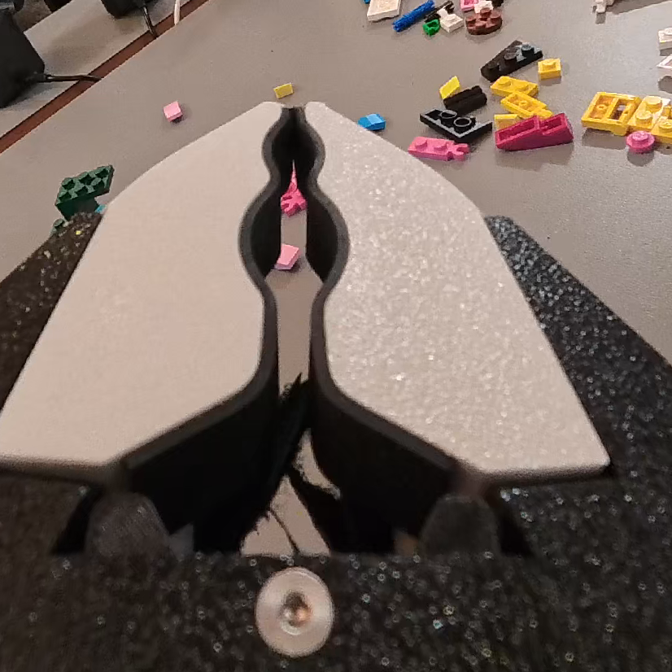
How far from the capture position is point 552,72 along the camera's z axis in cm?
24.1

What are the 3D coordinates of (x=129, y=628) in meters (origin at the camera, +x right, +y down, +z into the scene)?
(-0.016, 0.020, 0.055)

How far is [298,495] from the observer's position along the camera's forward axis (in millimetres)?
183

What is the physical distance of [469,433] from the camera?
7.3 cm

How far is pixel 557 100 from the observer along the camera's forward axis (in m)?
0.24

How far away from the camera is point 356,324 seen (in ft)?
0.27

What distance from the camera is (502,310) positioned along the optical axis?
8.4 centimetres

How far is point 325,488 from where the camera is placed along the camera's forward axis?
18.2 centimetres

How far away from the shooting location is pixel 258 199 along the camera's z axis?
9.6cm

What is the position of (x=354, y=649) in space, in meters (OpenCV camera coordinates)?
(0.001, 0.021, 0.056)

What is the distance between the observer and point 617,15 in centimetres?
25.2
